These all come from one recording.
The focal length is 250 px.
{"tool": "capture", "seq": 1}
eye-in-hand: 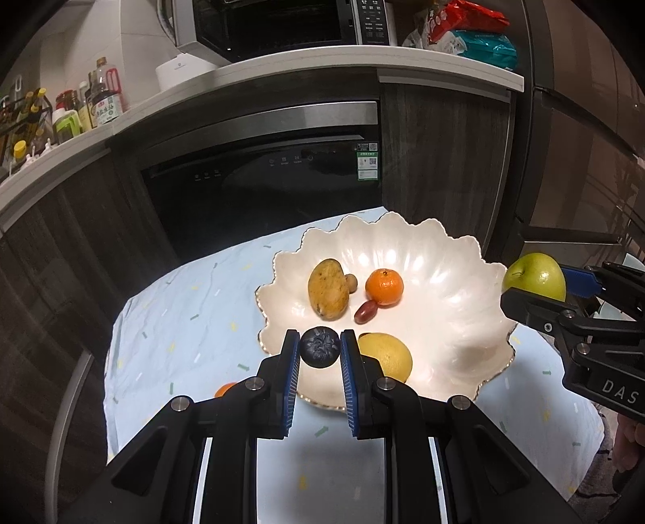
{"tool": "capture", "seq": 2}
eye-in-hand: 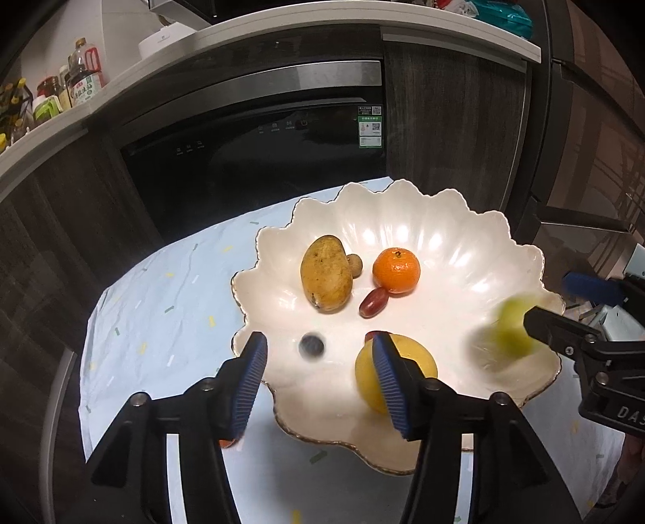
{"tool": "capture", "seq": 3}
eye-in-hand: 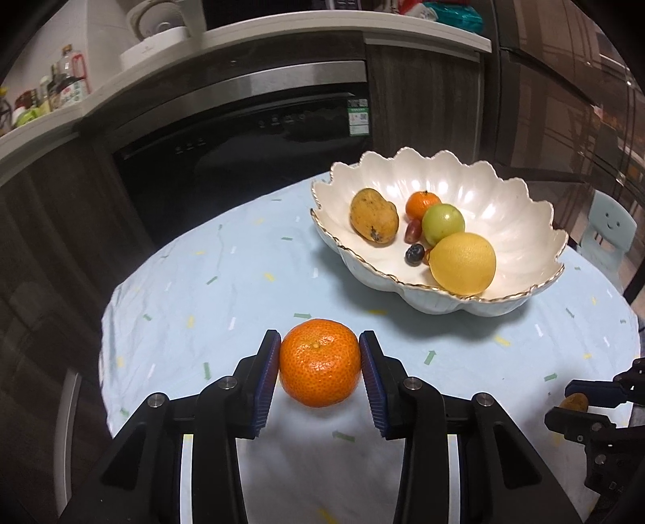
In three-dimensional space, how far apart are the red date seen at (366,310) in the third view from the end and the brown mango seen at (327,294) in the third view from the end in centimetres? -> 4.8
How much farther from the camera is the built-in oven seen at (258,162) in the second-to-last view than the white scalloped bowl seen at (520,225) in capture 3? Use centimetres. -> 22.4
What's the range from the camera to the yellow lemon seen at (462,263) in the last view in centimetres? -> 17.5
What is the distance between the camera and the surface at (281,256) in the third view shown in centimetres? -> 27.9
